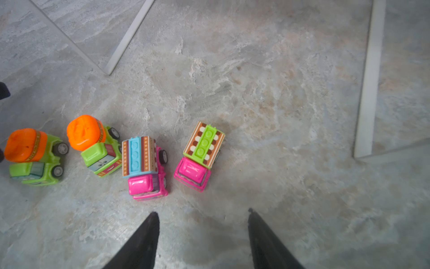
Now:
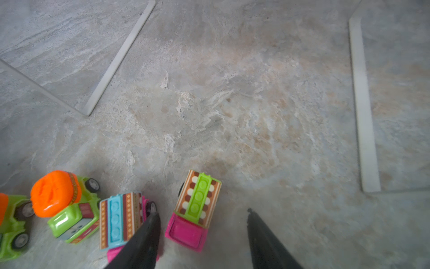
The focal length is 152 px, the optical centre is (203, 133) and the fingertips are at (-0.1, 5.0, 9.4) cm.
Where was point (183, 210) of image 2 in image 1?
[191, 152]
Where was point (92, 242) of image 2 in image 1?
[113, 178]
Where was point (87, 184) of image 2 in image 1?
[110, 131]
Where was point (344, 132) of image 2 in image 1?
[346, 105]
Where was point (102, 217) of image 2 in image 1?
[124, 152]
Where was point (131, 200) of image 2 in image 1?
[148, 142]
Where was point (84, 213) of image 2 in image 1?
[108, 151]
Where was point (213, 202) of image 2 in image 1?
[217, 148]
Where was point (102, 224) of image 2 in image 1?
[124, 158]
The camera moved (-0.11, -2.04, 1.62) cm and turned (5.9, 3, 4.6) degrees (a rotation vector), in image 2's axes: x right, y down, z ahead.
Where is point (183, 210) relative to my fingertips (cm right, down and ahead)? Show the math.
Match in image 1: (191, 152)
Lens distortion: small
Corrected for the turn = (191, 152) rotated by (-5.9, -3, -4.6) degrees = (185, 170)
Disparity in y = 170 - 210 = -40 px
Pixels from centre = 170 - 133 = 37 px
Depth = (focal length * move down - pixels from centre * move ahead) / disparity = (152 * (-2.04) - 37 * 1.62) / (-40) = (-310.08 - 59.94) / (-40) = -370.02 / (-40) = 9.3 cm
Right of the camera: about -1.2 cm
Down from the camera: about 4.4 cm
From the fingertips = (right, down, depth) - fingertips = (-1.2, 4.4, 9.3) - (-0.1, 5.0, 9.4) = (-1.1, -0.6, -0.1) cm
Would closing now pinch that exact spot? yes
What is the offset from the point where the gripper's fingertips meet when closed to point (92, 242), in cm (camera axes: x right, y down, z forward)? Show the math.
Match in image 1: (113, 178)
Lens distortion: small
Corrected for the turn = (113, 178) rotated by (-5.9, -3, -4.6) degrees = (103, 206)
Disparity in y = 206 - 242 = -36 px
Pixels from centre = 206 - 133 = 73 px
Depth = (focal length * move down - pixels from centre * move ahead) / disparity = (152 * (-2.04) - 73 * 1.62) / (-36) = (-310.08 - 118.26) / (-36) = -428.34 / (-36) = 11.9 cm
Right of the camera: about -8.8 cm
Down from the camera: about 8.0 cm
From the fingertips = (right, down, depth) - fingertips = (-8.8, 8.0, 11.9) - (-0.1, 5.0, 9.4) = (-8.7, 3.0, 2.5) cm
Would closing now pinch that exact spot? no
